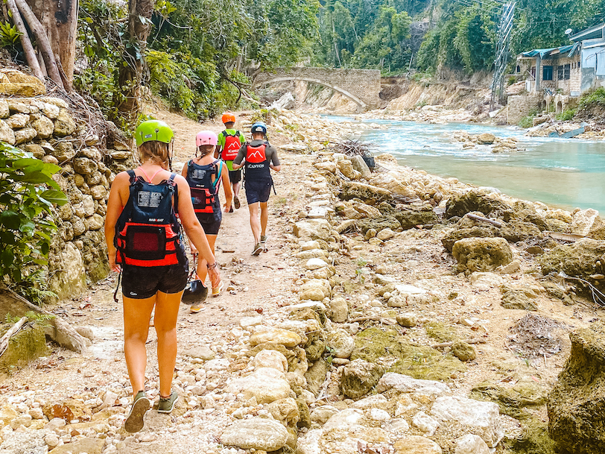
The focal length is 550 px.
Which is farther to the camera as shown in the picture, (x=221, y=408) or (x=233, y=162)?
(x=233, y=162)

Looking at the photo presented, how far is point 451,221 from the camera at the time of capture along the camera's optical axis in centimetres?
873

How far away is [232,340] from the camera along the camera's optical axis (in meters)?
4.24

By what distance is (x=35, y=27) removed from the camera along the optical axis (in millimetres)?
6018

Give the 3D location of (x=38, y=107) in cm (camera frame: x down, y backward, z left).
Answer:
(-109, -514, 234)

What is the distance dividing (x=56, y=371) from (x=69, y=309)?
119 cm

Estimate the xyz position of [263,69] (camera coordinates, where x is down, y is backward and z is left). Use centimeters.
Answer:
(-571, -1970, 137)

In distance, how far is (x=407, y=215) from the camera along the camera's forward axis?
29.2 ft

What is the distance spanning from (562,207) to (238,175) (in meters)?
7.60

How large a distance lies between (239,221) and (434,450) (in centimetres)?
584

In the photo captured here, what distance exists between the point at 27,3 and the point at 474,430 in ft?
20.3

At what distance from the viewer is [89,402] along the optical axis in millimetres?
3373

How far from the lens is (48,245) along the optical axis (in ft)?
14.3

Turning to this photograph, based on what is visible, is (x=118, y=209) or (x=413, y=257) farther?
(x=413, y=257)

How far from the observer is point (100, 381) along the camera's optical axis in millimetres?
3625

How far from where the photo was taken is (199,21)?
12861mm

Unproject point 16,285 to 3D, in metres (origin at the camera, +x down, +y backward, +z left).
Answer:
(0.41, -4.32, 2.06)

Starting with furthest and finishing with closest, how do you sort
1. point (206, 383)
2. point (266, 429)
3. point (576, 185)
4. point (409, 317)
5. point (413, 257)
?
point (576, 185), point (413, 257), point (409, 317), point (206, 383), point (266, 429)

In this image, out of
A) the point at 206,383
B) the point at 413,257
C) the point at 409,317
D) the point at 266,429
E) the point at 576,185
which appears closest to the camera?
the point at 266,429

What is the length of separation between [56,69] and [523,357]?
5456 mm

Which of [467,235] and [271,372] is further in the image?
[467,235]

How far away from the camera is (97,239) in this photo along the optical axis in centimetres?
562

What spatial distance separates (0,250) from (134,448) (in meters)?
1.91
